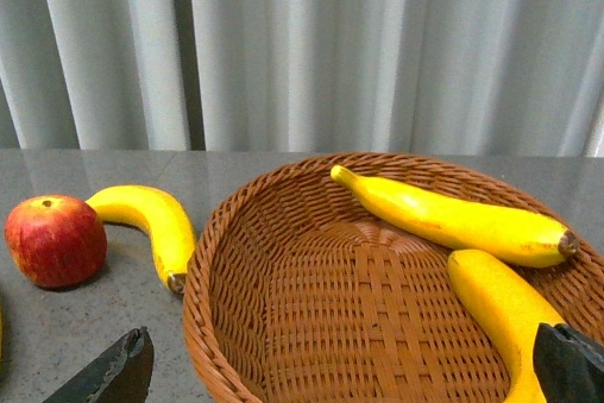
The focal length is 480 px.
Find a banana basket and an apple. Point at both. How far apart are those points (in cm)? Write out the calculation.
Banana basket: pixel (333, 341), depth ≈ 30.7 cm
Apple: pixel (56, 240), depth ≈ 35.0 cm
Difference across the image ≈ 21.2 cm
Depth difference = 35.0 − 30.7 = 4.3 cm
Straight-line distance = √(difference across the image² + depth difference²) = √(21.2² + 4.3²) = 21.6 cm
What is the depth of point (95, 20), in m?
0.592
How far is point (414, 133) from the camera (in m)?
0.673
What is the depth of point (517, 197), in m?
0.370
